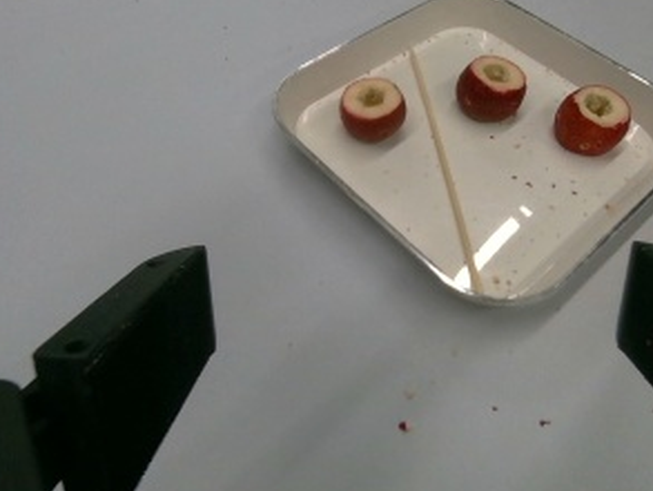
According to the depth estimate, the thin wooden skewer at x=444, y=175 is 20.9 centimetres from the camera.
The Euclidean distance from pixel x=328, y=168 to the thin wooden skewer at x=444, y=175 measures 5.3 centimetres.
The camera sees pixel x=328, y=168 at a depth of 19.5 centimetres.
